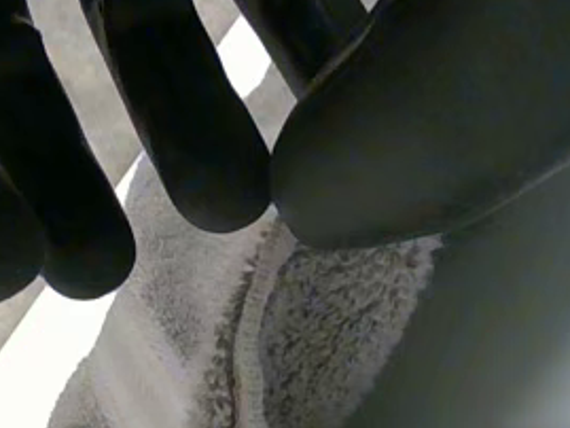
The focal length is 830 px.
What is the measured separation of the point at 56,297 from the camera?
1.973 feet

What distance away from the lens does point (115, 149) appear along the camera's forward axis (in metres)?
0.686

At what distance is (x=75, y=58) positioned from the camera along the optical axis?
0.674 metres

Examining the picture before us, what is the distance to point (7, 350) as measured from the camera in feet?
1.976
